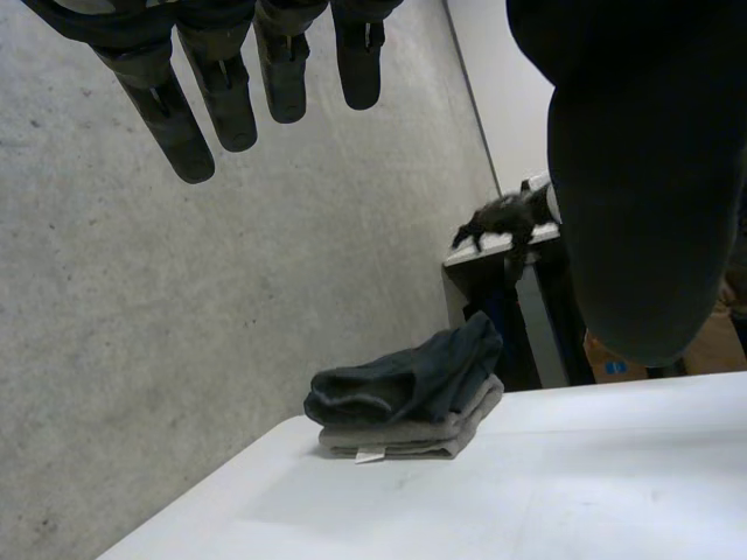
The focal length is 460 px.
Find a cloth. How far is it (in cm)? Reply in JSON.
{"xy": [426, 382], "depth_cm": 55.7}
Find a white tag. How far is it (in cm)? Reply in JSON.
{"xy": [367, 454], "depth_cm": 61.8}
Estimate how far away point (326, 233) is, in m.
1.178
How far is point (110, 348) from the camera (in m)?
0.672
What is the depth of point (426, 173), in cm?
180.9
